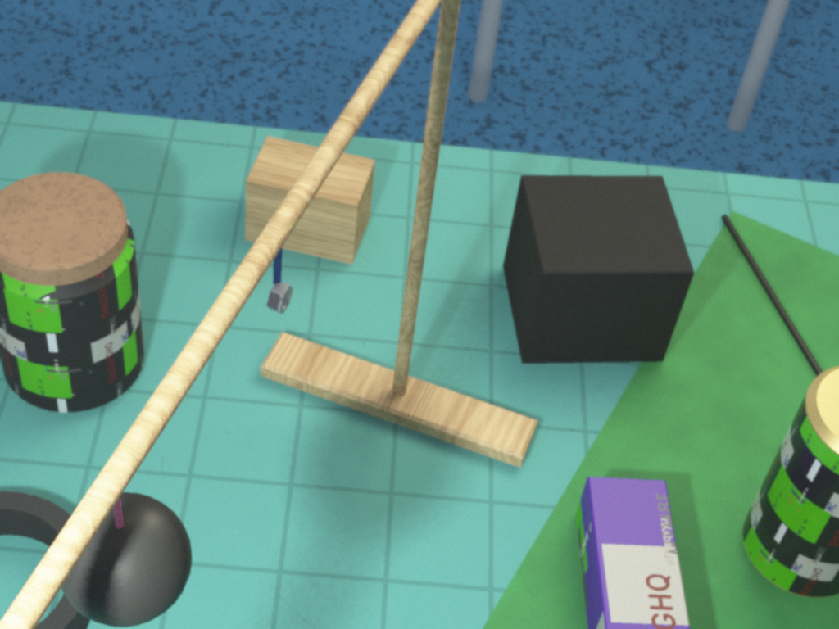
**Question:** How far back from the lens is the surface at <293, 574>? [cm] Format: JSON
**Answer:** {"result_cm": 70}

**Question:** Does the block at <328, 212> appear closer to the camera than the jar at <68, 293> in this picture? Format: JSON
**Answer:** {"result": false}

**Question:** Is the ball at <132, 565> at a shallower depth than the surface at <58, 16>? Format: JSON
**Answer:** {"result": true}

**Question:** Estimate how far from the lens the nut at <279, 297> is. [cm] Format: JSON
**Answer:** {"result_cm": 46}

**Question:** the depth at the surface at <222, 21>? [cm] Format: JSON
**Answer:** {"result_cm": 201}

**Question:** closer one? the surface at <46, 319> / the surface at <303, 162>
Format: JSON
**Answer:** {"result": "surface at <46, 319>"}

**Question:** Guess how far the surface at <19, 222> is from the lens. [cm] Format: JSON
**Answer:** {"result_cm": 69}

